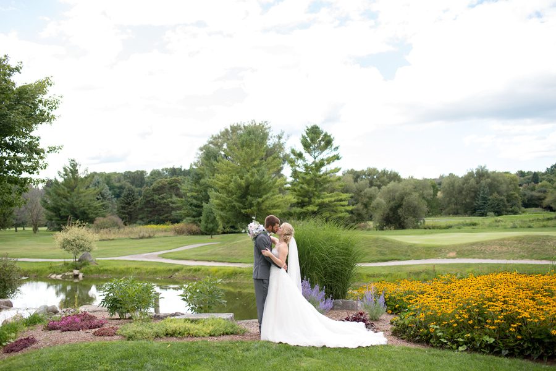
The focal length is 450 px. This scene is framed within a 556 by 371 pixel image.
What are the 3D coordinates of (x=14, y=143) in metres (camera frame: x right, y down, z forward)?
(-7.77, -1.23, 13.27)

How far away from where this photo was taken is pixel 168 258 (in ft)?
79.5

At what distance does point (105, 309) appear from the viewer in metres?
11.9

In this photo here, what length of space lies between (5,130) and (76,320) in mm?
6381

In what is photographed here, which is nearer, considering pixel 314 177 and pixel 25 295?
pixel 25 295

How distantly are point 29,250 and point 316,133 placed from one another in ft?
73.6

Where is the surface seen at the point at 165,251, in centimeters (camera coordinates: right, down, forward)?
(-699, 410, 2805)

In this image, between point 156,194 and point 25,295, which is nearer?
point 25,295

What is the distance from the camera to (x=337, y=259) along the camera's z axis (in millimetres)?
10102

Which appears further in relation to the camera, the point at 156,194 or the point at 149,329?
the point at 156,194

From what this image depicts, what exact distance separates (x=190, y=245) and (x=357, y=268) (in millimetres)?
22392

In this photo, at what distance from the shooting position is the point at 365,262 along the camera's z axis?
19.4 meters

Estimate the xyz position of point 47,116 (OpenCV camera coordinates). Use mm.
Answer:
(-7389, -2212, 14438)

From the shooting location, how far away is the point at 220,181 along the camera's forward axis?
32.9m

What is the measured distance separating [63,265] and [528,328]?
21.7 metres

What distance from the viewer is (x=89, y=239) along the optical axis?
22.9 meters

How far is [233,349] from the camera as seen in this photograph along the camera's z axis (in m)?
6.23

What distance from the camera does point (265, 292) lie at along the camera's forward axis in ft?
23.4

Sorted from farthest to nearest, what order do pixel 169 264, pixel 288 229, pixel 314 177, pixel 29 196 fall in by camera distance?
1. pixel 29 196
2. pixel 314 177
3. pixel 169 264
4. pixel 288 229

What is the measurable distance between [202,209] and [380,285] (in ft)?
118

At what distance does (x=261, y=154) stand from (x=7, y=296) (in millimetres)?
20921

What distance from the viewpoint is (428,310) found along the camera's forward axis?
7.21 meters

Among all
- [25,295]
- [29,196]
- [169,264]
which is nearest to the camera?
[25,295]
